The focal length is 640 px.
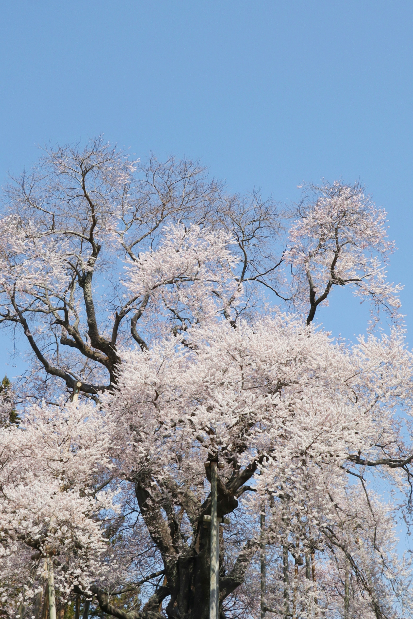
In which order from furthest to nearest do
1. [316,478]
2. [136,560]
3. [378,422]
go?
[136,560], [378,422], [316,478]

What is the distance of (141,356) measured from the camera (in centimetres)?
1843

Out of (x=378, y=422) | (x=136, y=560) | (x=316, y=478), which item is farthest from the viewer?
(x=136, y=560)

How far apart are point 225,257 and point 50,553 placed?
11.8m

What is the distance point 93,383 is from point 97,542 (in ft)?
34.8

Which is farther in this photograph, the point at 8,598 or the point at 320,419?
the point at 8,598

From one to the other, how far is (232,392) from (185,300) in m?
5.98

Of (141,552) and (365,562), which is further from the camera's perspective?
(141,552)

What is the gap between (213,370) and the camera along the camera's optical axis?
1857 cm

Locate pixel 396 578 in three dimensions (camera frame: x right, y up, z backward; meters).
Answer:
(5.32, -7.55, -18.25)

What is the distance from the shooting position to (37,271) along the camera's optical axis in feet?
73.1

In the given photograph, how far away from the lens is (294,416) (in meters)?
18.6

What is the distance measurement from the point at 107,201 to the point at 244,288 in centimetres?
616

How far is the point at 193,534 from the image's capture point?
64.7 feet

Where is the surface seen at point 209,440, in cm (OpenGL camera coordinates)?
(8, -351, -1729)

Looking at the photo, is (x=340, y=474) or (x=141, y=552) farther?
(x=141, y=552)

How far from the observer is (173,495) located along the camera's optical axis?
1947 cm

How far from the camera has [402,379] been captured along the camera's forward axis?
19.8 metres

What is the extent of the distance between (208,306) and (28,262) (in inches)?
257

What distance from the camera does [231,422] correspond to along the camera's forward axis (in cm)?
1720

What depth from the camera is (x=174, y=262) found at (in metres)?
22.1

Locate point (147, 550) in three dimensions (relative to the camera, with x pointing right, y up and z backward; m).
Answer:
(-2.00, -8.25, -22.04)

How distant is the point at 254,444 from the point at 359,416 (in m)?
3.04
